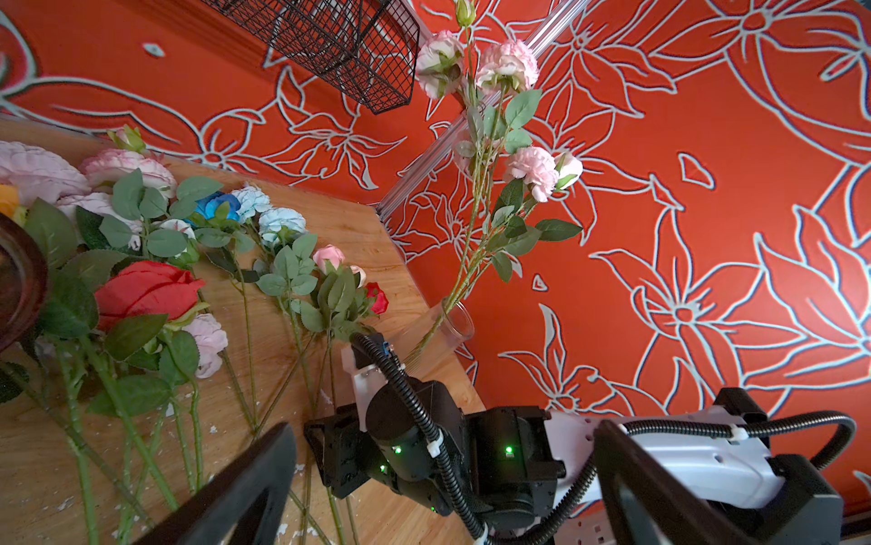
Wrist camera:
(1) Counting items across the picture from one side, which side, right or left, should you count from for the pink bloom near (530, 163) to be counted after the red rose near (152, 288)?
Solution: Left
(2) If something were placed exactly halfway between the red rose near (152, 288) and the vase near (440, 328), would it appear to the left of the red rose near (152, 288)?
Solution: No
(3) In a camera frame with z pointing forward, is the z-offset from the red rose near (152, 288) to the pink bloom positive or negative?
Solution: Positive
